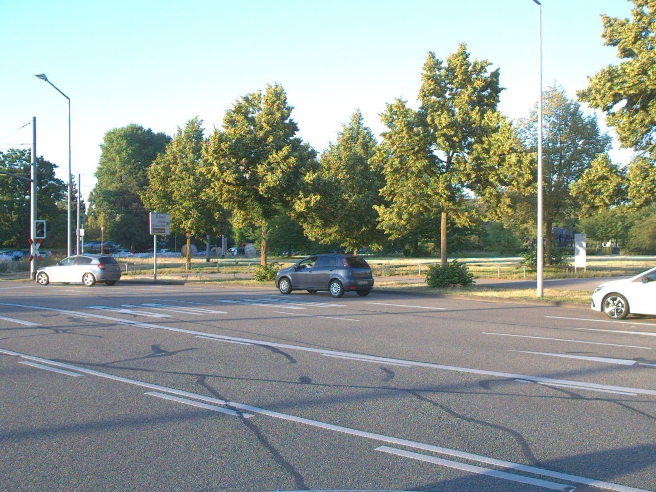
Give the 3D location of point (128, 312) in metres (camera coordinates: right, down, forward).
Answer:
(-4.99, 1.59, 16.65)

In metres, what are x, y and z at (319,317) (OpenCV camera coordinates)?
(-0.21, 1.60, 15.67)

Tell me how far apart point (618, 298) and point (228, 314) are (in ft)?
31.9

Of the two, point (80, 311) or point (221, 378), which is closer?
point (221, 378)

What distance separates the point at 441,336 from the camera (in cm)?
1246

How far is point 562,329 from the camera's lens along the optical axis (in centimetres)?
1401

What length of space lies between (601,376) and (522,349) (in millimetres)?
2337

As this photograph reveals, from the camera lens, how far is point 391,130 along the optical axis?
84.7ft

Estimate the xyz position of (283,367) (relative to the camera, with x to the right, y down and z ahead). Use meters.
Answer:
(-0.59, 1.53, 8.85)

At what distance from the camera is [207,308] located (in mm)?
18170

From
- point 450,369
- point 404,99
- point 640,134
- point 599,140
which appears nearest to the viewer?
point 450,369

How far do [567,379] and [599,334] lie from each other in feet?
17.2

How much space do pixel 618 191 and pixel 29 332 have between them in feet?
59.5

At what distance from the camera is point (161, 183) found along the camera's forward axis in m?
45.0

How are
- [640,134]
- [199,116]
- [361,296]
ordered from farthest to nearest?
1. [199,116]
2. [361,296]
3. [640,134]

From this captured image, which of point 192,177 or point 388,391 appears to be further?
point 192,177

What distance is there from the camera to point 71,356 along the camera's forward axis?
9433mm

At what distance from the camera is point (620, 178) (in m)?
21.1

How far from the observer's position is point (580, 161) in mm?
30643

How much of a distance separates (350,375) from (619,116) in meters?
16.7

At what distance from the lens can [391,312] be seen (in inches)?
693

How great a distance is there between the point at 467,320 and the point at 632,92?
29.9ft
